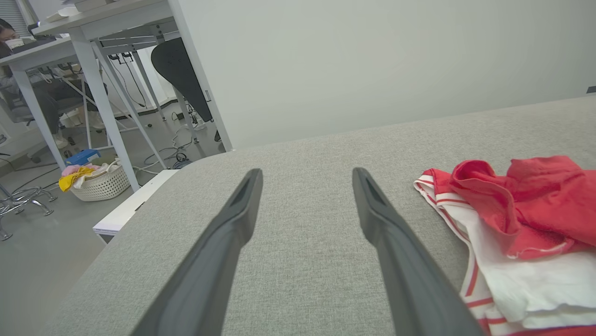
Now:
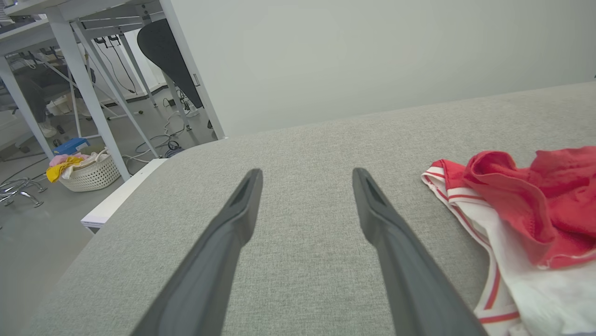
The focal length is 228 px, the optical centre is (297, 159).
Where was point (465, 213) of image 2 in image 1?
[450, 214]
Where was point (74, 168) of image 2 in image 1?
[86, 178]
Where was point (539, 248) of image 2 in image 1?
[507, 240]
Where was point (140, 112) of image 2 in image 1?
[149, 125]
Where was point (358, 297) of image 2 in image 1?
[355, 287]
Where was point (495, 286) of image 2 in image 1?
[474, 275]
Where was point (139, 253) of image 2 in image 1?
[158, 251]
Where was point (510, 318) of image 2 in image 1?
[486, 303]
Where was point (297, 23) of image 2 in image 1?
[302, 45]
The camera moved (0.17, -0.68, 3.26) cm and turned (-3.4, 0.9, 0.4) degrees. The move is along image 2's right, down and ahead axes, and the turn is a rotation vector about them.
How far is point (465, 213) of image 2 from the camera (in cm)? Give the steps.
In image 1: (450, 214)
Lens distortion: small
Corrected for the turn = (450, 214) rotated by (3.4, -0.9, -0.4) degrees = (443, 198)
Disparity in x = 443 − 465 = -22 px
Pixels from centre = 443 − 297 = 146 px
Depth = (focal length × move right − pixels from centre × move ahead) ÷ disparity = (228 × 0.17 − 146 × 3.26) ÷ (-22) = (38.76 − 475.96) ÷ (-22) = -437.2 ÷ (-22) = 19.9 cm
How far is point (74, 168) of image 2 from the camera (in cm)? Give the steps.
In image 1: (86, 178)
Lens distortion: too large to triangulate
Estimated depth ≈ 107.1 cm
